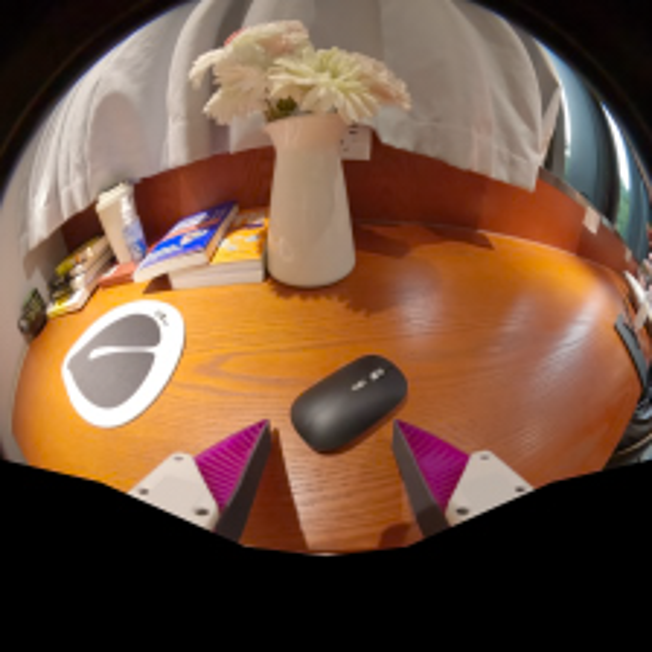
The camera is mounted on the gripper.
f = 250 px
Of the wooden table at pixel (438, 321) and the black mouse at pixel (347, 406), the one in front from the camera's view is the black mouse.
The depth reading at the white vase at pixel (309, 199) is 27.1 cm.
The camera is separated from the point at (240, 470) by 9.8 cm.
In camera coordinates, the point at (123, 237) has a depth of 34.6 cm.
